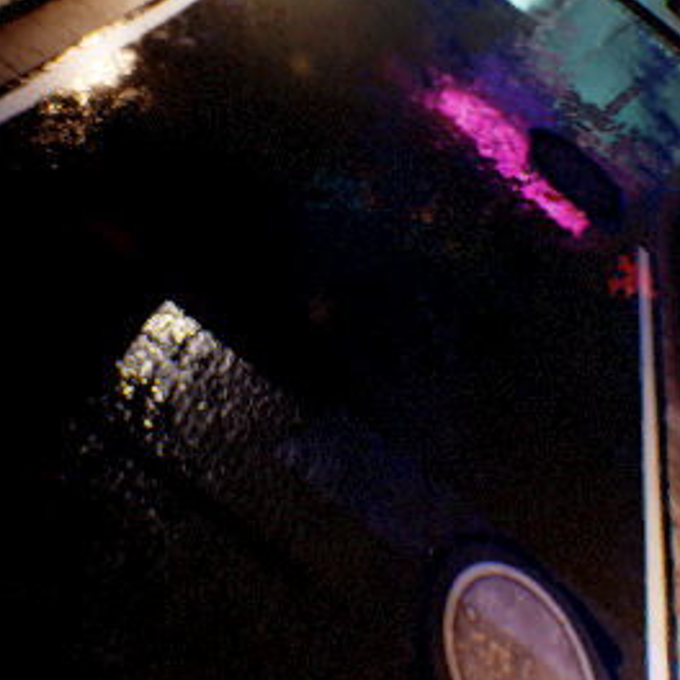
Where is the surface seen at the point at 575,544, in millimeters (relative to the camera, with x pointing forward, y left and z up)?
(5697, -1490, -1234)

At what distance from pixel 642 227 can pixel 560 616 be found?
543cm

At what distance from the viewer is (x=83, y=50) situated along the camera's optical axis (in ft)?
18.1

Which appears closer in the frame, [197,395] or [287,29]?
[197,395]

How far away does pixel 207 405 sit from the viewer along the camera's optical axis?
14.9 feet

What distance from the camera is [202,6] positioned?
6710 mm

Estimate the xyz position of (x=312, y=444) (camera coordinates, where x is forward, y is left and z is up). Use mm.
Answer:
(4846, 159, -542)

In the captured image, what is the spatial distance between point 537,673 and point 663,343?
13.2ft

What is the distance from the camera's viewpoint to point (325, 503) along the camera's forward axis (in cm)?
468

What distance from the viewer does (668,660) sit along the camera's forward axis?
5.61m

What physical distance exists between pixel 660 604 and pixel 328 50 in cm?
520

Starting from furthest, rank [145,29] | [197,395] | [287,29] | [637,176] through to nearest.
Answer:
[637,176]
[287,29]
[145,29]
[197,395]

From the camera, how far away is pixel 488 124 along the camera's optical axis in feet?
28.3

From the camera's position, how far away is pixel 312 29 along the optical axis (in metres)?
7.62

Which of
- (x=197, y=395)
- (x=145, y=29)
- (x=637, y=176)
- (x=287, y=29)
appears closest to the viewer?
(x=197, y=395)

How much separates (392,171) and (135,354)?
3334mm

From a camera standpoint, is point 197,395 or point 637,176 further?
point 637,176

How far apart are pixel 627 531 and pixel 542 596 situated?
3.74 ft

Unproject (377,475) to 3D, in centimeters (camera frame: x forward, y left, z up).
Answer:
(501, -21, -73)

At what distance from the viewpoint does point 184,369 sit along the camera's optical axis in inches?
180

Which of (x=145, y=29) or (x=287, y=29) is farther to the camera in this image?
(x=287, y=29)

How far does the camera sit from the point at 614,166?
10011 mm

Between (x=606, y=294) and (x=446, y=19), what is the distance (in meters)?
4.14
